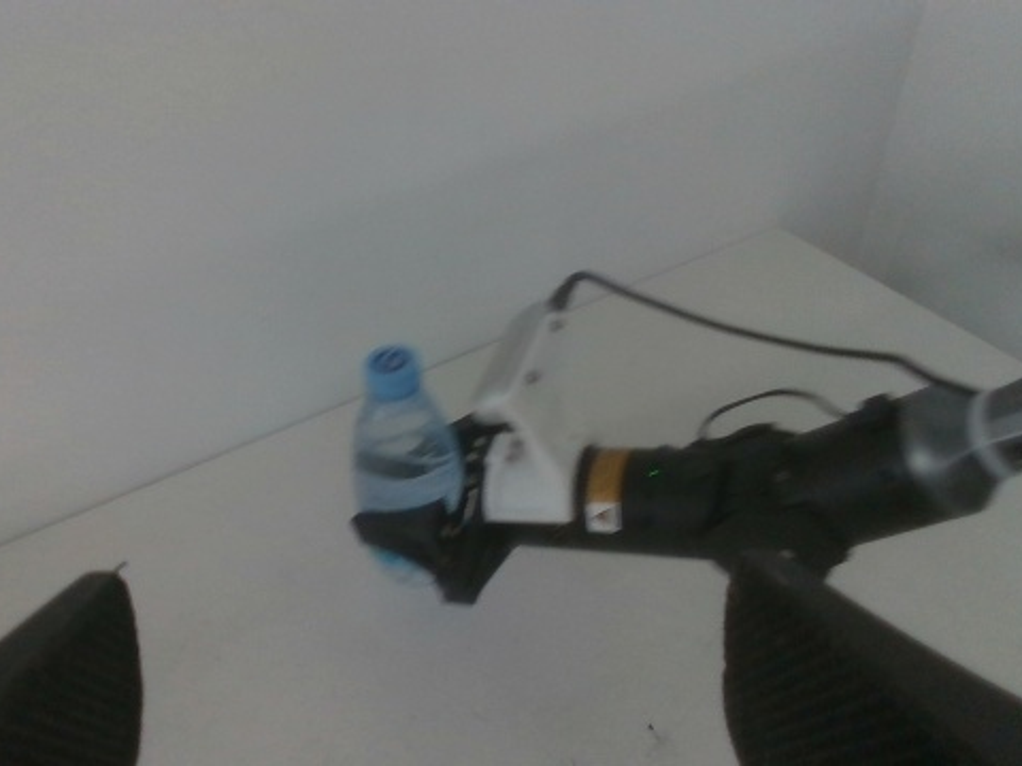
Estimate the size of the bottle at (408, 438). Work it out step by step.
True size ≈ 8.8 cm
Opposite edges: (408, 347), (408, 509)
Apparent size = 509 - 347 = 162 px
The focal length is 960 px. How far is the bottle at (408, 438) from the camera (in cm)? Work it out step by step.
Depth = focal length × true size / apparent size = 960 × 8.8 / 162 = 52.1 cm
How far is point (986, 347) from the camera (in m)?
0.760
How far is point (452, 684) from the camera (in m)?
0.586
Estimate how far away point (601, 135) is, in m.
0.785
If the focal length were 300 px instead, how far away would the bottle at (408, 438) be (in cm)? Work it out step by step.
Depth = focal length × true size / apparent size = 300 × 8.8 / 162 = 16.3 cm
